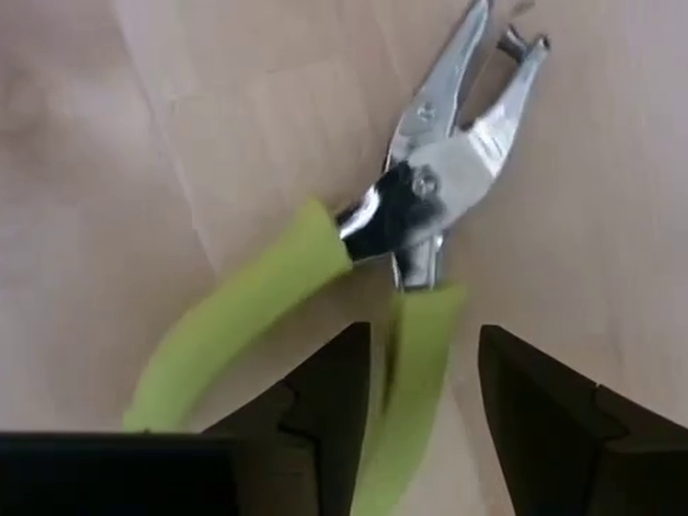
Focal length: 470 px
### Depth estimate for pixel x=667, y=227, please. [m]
It's roughly 0.121 m from the lens.

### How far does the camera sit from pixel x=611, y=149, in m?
0.118 m, roughly.

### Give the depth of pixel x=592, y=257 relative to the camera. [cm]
The depth is 12.1 cm.

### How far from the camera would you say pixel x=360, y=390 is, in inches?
The camera is 3.4 in from pixel x=360, y=390.

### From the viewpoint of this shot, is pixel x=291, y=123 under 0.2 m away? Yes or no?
yes

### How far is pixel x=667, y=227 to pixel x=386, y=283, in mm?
Around 80 mm.

